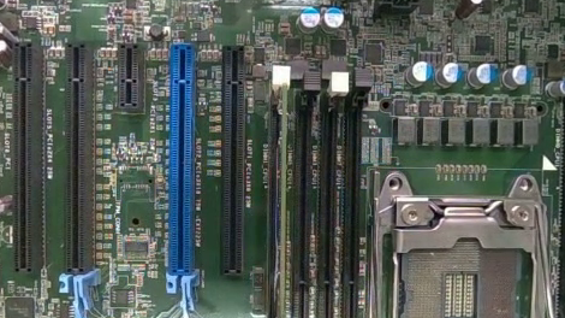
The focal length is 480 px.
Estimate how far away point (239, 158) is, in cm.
19.3
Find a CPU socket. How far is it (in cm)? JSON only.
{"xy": [464, 283], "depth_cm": 19.7}
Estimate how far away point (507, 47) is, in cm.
19.8
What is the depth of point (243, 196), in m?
0.194
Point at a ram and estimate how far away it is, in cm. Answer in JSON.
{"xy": [284, 199], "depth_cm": 18.9}
